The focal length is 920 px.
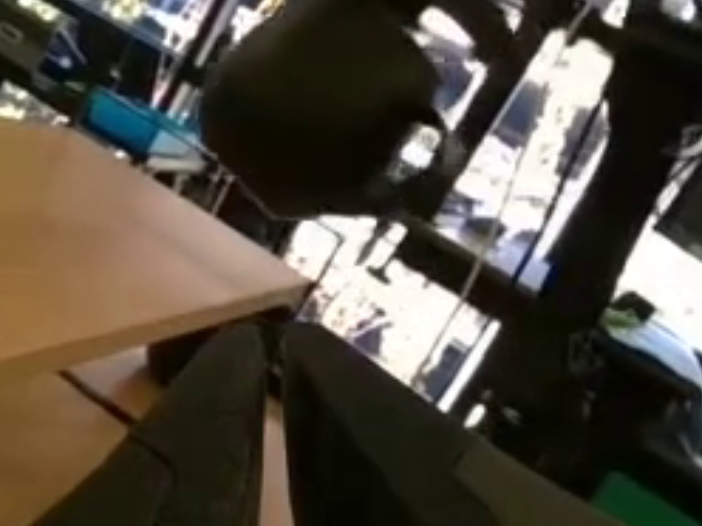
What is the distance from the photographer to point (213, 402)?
8.2 centimetres

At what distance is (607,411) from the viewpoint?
123.1 cm

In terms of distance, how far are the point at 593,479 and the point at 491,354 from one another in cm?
53.3

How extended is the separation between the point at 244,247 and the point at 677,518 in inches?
34.82

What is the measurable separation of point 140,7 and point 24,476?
10.065 feet

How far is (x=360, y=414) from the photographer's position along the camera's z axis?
8.2 cm

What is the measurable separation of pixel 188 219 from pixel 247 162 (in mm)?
89

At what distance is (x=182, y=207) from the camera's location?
548mm

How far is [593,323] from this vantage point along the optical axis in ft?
2.435

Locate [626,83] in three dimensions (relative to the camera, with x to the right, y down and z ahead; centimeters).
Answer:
(18.9, -12.7, 67.9)

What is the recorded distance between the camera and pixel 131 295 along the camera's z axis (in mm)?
352

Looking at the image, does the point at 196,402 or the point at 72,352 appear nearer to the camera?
the point at 196,402

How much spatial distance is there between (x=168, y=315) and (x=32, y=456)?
0.629 ft

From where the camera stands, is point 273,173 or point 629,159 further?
point 629,159

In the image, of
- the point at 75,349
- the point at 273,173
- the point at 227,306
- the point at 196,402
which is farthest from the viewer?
the point at 273,173

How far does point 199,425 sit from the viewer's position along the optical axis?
0.251 feet

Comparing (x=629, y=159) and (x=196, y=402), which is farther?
(x=629, y=159)

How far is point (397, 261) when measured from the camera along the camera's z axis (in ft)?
4.591

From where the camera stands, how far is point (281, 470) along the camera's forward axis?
0.671 m

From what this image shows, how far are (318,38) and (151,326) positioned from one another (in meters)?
0.186

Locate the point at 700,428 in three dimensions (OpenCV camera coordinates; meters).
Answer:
(0.436, 0.208, 1.285)

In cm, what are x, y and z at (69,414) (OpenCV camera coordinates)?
(-17.7, 9.6, 56.2)

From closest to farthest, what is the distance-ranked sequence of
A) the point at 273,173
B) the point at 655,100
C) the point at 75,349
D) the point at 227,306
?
the point at 75,349
the point at 227,306
the point at 273,173
the point at 655,100
